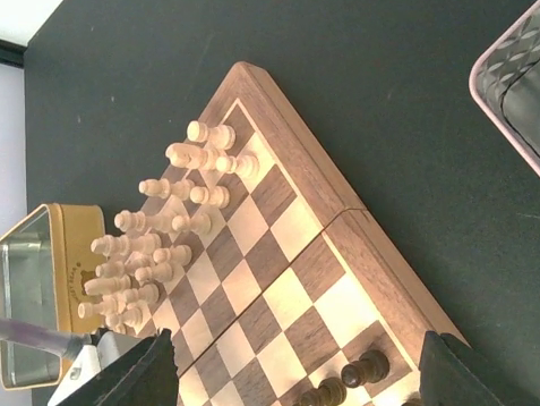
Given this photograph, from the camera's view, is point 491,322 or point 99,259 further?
point 99,259

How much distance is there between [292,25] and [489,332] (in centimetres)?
23.5

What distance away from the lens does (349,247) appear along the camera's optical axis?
0.797ft

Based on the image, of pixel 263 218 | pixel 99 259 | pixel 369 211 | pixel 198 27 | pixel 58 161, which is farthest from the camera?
pixel 58 161

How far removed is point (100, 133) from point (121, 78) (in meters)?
0.070

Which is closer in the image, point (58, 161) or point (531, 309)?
point (531, 309)

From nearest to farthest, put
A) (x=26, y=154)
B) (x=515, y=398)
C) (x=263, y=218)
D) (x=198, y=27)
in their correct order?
(x=515, y=398), (x=263, y=218), (x=198, y=27), (x=26, y=154)

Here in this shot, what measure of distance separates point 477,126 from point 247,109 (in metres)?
0.150

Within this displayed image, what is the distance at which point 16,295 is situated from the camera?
0.575 m

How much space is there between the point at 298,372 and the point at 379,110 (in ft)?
0.537

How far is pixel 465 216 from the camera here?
0.225 m

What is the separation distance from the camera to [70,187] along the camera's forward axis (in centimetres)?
56.1

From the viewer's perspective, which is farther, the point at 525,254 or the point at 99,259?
the point at 99,259

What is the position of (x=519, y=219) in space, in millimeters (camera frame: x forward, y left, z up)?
(207, -119, -8)

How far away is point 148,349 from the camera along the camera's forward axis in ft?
0.268

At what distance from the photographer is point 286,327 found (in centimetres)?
27.1

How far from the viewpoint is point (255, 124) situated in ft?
0.985

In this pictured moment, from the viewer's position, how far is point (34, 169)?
65.4cm

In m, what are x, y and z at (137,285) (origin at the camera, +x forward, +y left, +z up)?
(0.396, 0.117, -0.073)

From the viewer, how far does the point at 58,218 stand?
0.460 meters

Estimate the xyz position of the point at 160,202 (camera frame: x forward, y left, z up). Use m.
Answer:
(0.375, 0.092, 0.000)

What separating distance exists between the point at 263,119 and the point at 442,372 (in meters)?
0.235

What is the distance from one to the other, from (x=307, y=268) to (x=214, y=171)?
110 mm
